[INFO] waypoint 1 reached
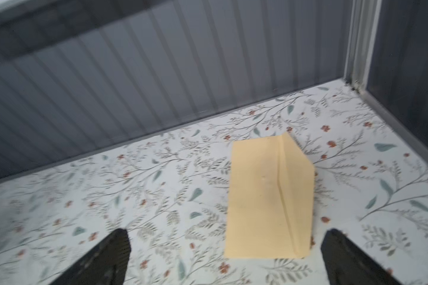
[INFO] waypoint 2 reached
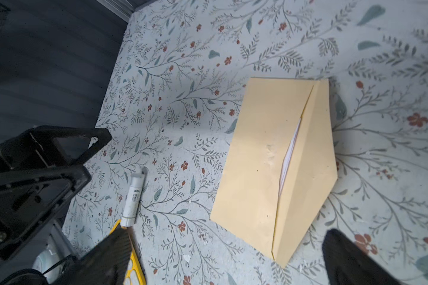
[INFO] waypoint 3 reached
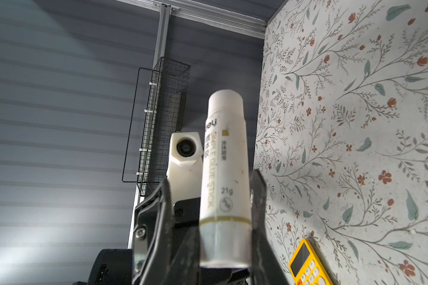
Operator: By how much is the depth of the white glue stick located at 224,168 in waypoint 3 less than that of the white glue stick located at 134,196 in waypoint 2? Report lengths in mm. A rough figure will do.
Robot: 313
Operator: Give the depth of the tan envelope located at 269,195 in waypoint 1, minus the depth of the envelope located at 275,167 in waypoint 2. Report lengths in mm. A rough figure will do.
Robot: 77
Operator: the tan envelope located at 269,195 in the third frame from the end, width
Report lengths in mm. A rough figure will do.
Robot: 145
